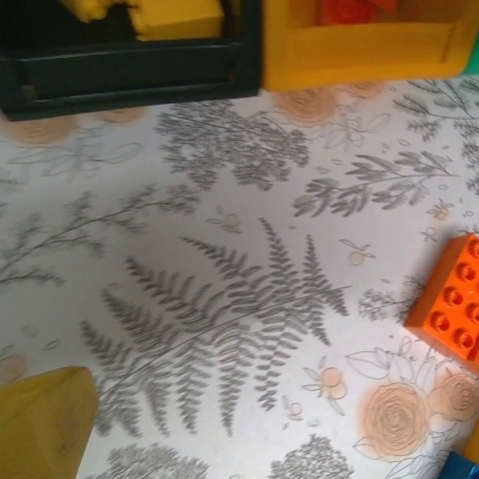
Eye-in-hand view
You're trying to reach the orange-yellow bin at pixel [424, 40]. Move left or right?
right
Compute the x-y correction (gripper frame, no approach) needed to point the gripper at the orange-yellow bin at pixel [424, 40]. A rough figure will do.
right: 8 cm, up: 8 cm
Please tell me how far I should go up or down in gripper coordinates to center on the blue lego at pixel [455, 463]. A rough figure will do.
down: 13 cm
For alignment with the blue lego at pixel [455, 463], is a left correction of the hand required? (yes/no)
no
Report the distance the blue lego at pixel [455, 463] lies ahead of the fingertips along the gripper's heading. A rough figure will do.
6 cm
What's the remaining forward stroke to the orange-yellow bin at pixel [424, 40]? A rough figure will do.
16 cm
